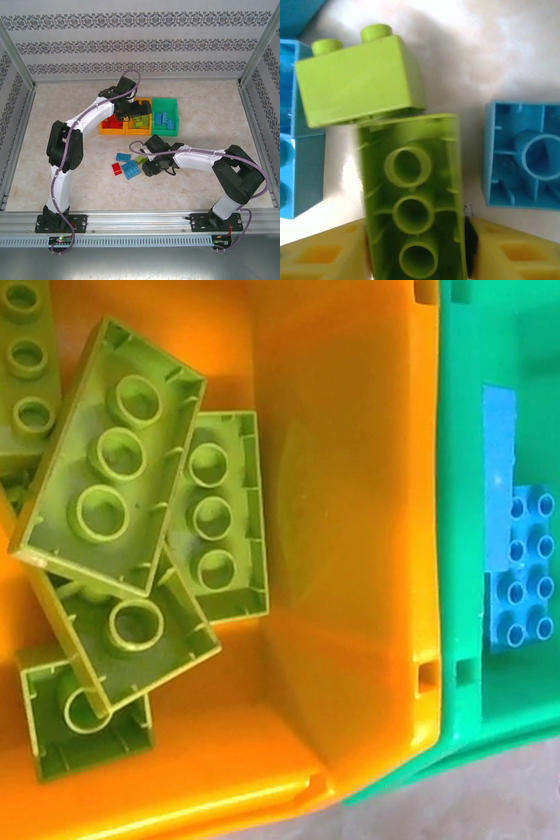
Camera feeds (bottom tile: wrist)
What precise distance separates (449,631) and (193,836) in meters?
0.085

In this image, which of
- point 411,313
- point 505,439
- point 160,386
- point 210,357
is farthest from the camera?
point 505,439

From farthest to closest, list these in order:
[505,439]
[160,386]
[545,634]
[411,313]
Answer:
[545,634], [505,439], [160,386], [411,313]

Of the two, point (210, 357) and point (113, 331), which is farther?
point (210, 357)

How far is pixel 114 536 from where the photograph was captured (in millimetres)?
138

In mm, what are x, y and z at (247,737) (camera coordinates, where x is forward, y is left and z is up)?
(183, 10, -53)

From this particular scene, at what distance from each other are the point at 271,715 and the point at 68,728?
0.211ft

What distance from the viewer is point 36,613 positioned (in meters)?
0.172

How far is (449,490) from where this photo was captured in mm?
141

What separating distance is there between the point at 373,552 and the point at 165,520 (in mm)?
51

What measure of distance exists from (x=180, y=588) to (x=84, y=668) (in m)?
0.031

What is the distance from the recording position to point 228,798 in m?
0.163

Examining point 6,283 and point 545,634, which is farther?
point 545,634

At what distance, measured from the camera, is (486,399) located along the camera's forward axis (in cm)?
20.1

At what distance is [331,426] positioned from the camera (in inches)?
6.29

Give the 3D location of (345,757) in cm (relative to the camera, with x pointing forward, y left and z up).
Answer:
(16.8, -1.8, -5.4)

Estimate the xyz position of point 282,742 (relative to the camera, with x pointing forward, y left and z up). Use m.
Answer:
(0.184, -0.001, -0.054)

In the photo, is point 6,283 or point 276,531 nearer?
point 6,283

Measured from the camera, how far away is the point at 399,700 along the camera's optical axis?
147 millimetres

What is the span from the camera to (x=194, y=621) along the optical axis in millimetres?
154

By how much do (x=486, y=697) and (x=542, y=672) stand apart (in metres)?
0.036

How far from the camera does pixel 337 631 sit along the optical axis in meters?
0.165

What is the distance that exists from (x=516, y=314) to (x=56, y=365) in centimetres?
18.7
